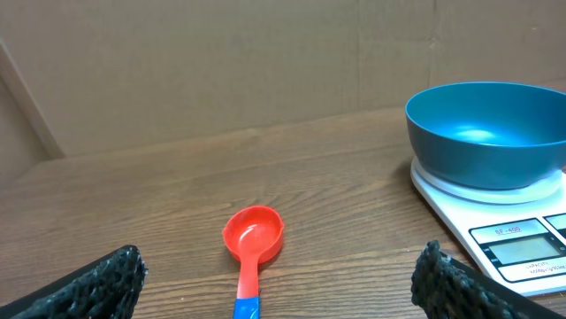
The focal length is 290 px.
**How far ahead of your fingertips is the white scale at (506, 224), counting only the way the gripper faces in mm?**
146

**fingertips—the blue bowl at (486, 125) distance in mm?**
389

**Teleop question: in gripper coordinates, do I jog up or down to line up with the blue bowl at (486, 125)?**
down

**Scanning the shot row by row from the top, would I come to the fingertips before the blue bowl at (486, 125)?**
no

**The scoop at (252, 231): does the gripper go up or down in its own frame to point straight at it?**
down

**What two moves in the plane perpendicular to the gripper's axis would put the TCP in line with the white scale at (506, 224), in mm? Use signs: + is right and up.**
(212, -102)

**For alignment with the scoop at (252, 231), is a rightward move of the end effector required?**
no

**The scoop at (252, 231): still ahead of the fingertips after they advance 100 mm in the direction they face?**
yes

